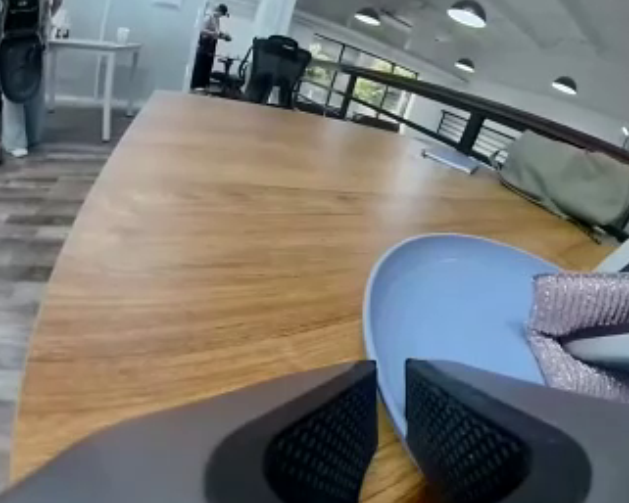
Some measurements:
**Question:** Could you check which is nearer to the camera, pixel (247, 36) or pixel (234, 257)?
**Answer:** Pixel (234, 257)

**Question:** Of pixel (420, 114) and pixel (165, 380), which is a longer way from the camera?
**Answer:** Pixel (420, 114)

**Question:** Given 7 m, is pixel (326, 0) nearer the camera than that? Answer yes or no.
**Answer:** Yes

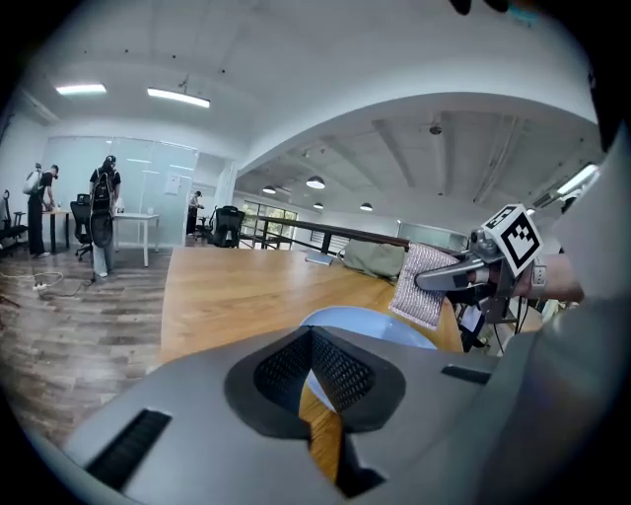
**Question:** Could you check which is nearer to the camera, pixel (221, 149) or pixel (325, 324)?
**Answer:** Pixel (325, 324)

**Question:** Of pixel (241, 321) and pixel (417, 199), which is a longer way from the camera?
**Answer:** Pixel (417, 199)

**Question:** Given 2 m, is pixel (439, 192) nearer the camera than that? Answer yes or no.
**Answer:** No

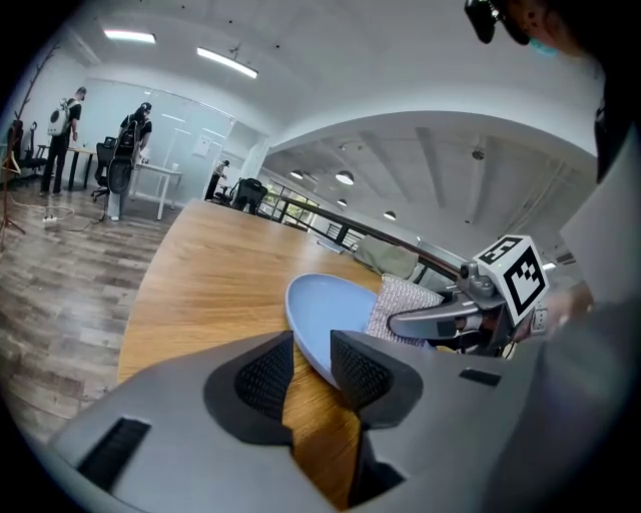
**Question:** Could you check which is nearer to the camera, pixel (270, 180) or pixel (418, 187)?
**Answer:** Pixel (418, 187)

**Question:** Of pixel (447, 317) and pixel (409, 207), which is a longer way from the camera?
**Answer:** Pixel (409, 207)

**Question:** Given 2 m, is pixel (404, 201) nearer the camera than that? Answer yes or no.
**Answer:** No

